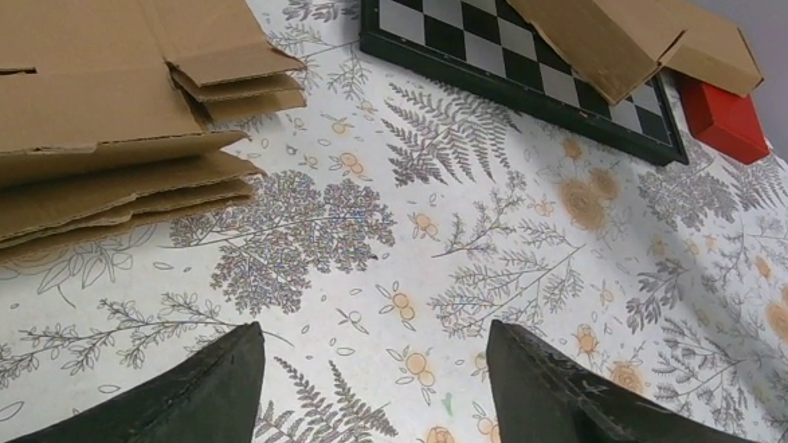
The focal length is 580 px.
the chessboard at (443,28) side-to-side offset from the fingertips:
4.5 cm to the right
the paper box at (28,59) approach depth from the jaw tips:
16.4 cm
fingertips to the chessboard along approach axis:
33.0 cm
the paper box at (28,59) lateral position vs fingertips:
16.5 cm to the left
